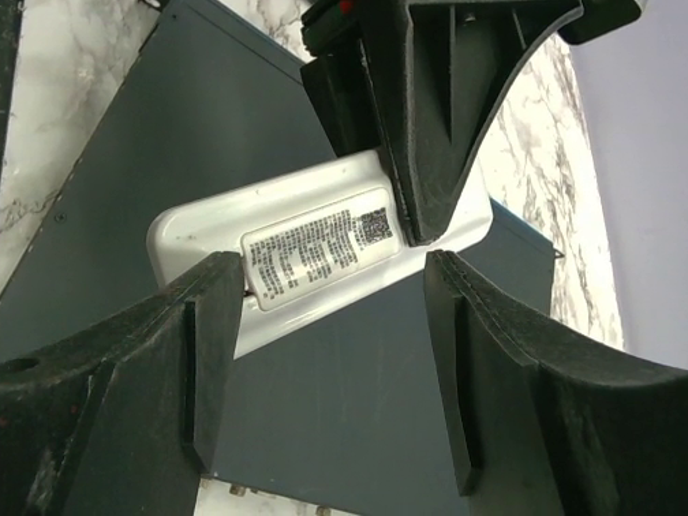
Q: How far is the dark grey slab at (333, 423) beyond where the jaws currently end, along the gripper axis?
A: 1.2 inches
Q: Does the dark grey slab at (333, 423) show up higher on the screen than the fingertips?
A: no
